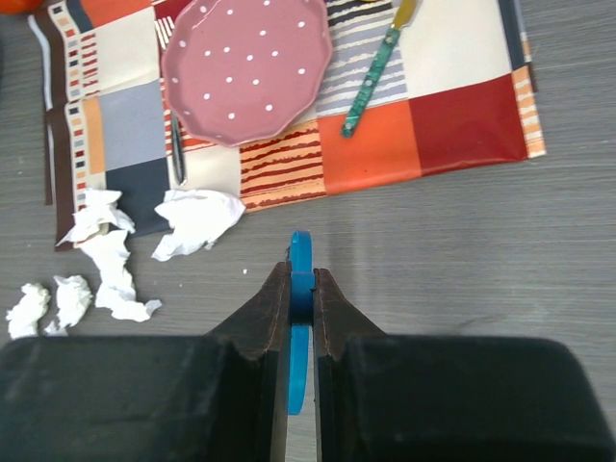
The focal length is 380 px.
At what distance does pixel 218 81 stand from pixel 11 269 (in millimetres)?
374

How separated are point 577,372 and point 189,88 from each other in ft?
1.497

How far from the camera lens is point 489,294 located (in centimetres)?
33.1

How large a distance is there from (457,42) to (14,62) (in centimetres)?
57.8

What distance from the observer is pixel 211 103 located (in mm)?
415

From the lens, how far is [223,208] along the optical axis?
1.256 ft

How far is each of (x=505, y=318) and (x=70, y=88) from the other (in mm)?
572

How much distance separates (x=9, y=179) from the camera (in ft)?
1.666

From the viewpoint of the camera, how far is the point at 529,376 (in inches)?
1.27

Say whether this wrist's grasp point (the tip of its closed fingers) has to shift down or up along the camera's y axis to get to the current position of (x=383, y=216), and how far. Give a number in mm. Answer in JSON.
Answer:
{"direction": "up", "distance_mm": 32}

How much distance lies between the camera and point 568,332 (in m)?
0.312

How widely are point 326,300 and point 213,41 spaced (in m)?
0.405

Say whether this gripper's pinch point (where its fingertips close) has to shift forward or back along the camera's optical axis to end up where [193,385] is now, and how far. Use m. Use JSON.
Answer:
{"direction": "back", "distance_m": 0.112}

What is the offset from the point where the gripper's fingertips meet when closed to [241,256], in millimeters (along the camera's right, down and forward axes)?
(-70, 10, 253)

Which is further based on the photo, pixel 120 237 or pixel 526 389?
pixel 120 237

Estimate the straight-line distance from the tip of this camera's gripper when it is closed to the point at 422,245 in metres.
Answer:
0.228

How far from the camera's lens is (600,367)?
0.304 m

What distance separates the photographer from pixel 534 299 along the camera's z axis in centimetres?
32.1

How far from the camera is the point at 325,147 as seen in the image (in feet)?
1.243

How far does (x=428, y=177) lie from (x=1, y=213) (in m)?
0.554

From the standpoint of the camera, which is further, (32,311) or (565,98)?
(32,311)

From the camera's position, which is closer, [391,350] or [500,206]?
[391,350]

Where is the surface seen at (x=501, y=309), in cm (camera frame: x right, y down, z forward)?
(16.9, 6.9, 32.8)

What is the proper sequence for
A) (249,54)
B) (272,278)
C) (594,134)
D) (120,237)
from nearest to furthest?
(272,278) < (594,134) < (249,54) < (120,237)

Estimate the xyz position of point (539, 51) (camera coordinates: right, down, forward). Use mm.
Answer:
(206, -160, 334)

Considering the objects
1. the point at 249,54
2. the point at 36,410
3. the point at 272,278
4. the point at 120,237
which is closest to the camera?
the point at 36,410

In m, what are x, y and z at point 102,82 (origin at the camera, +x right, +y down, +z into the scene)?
(-0.261, -0.187, 0.471)
